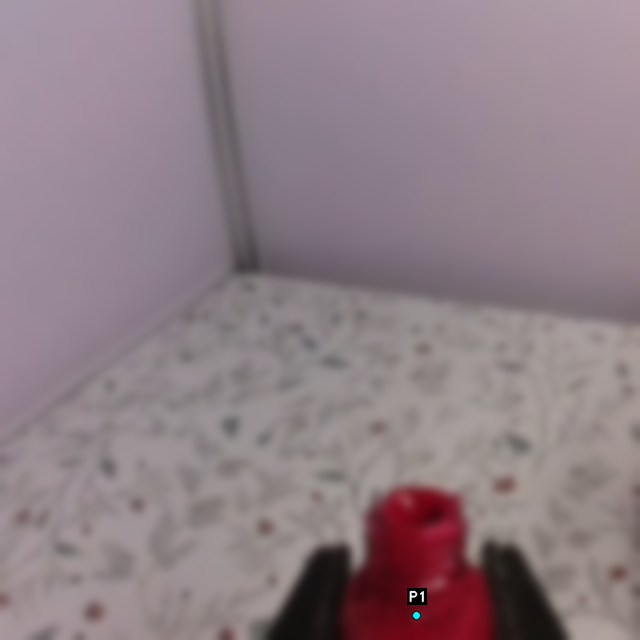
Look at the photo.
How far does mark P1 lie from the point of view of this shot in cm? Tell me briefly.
The range from the camera to mark P1 is 6.6 cm.

